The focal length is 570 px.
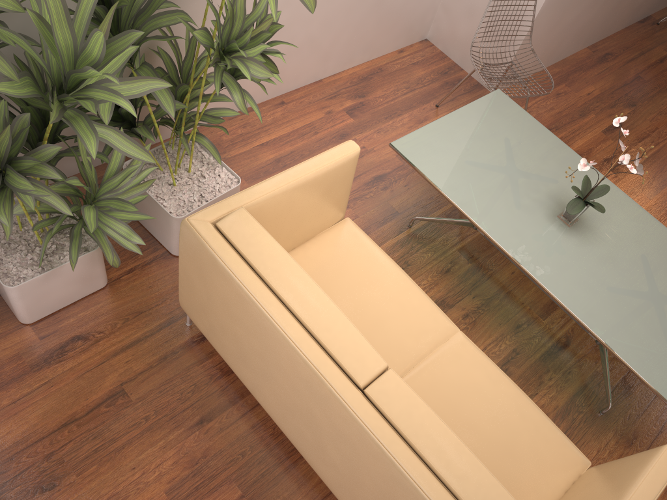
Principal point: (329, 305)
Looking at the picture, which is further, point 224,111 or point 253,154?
point 253,154

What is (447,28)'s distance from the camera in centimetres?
429

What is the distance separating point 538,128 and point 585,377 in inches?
55.2

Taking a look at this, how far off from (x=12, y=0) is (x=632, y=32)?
18.2 feet

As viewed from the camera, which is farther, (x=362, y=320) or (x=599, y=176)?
(x=599, y=176)

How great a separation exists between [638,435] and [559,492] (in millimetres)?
993

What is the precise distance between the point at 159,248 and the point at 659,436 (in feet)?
9.05

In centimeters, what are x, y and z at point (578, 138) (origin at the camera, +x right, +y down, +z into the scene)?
(183, -123, 422)

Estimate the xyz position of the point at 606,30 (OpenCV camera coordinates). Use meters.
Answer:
(2.41, -2.38, 4.98)

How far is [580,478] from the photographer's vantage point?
2.30 metres

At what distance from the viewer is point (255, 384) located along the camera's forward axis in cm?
234

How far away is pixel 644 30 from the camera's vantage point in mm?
5338

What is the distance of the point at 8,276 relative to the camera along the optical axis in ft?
7.74

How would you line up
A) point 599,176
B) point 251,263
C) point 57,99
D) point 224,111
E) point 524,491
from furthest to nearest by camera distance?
point 599,176 → point 224,111 → point 524,491 → point 251,263 → point 57,99

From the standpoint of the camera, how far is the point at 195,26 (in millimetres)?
2866

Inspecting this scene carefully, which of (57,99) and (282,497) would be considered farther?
(282,497)

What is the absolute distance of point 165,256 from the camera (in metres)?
2.91

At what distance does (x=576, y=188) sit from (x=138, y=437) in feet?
7.50

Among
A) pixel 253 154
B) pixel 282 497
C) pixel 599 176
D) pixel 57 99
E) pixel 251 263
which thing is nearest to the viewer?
pixel 57 99

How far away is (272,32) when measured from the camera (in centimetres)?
232

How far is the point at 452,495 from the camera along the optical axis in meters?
1.75

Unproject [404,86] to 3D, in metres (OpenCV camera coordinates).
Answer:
(0.53, -1.56, 4.08)

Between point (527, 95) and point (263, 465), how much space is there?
8.89 ft
